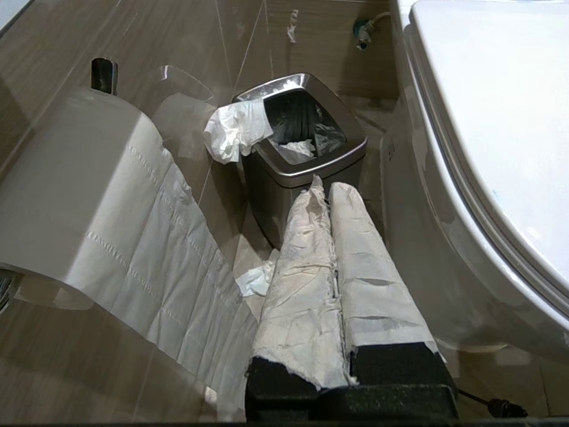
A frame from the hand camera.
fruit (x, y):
Not in view
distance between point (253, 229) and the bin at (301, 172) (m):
0.282
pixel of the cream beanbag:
No cream beanbag visible
